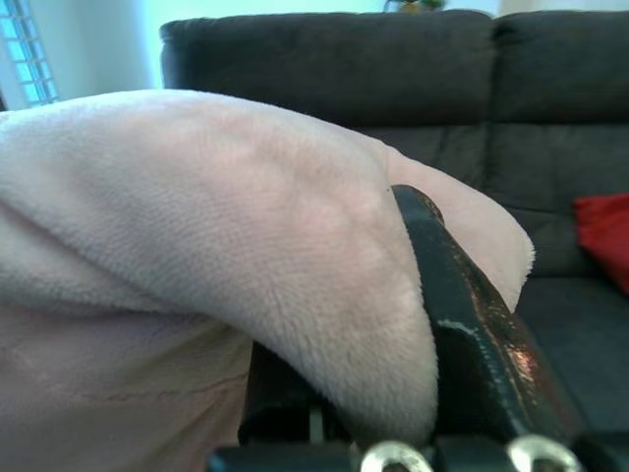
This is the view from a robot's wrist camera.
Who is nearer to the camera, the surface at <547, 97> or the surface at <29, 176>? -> the surface at <29, 176>
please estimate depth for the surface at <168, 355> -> 7.5cm
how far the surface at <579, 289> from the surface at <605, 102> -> 38.9cm
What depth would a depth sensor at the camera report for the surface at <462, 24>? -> 81.1cm
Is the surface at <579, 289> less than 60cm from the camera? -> nope
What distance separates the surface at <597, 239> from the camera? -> 79.3cm
